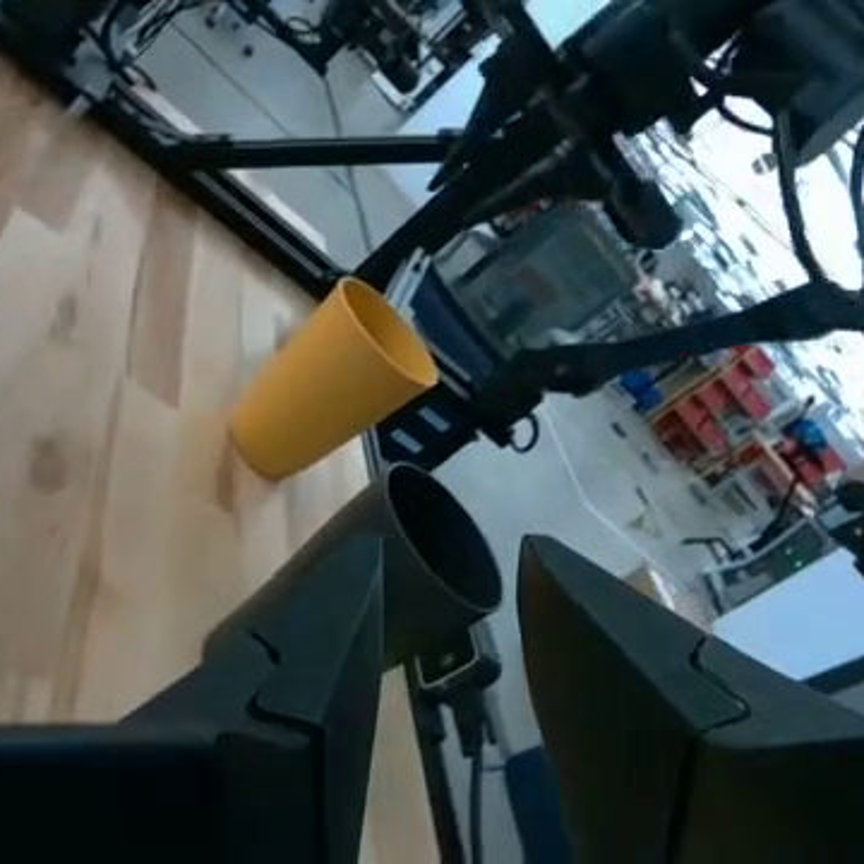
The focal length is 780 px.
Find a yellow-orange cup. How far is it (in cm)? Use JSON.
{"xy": [332, 380], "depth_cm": 46.8}
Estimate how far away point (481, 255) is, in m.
3.369
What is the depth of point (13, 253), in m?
0.450
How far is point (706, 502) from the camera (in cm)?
477.6
